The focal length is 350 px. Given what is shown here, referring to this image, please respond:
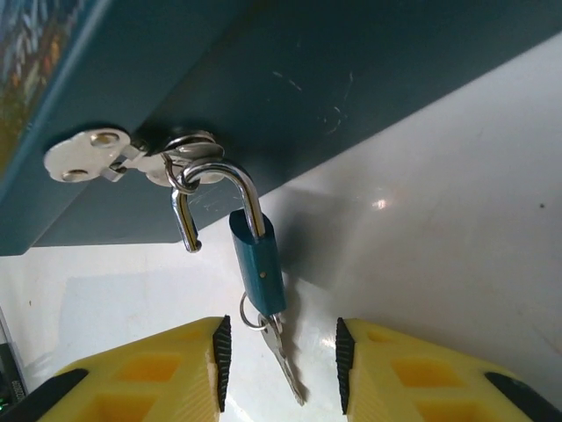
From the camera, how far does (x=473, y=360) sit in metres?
0.068

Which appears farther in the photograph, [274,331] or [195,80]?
[274,331]

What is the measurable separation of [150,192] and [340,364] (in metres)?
0.069

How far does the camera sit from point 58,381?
0.061 metres

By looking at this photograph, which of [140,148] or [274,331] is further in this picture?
[274,331]

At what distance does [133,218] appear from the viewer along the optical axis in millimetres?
111

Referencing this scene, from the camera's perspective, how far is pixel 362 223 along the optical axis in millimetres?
97

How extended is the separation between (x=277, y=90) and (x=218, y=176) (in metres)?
0.029

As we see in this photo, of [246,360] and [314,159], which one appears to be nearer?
[314,159]

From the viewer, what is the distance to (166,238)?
144 millimetres

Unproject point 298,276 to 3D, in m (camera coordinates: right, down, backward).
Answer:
(0.006, 0.022, -0.112)

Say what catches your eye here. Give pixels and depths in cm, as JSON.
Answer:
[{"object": "hasp", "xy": [97, 154], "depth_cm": 6.3}, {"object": "small teal padlock", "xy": [259, 264], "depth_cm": 9.3}, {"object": "key", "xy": [284, 365], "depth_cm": 10.8}]

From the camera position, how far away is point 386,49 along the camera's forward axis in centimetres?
6.2

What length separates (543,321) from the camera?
69 millimetres

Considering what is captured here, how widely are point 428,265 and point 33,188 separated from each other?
0.295ft

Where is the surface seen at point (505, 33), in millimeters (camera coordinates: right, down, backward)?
(44, -34, -66)

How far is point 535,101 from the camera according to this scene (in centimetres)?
7.2

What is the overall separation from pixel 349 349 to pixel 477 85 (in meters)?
0.068
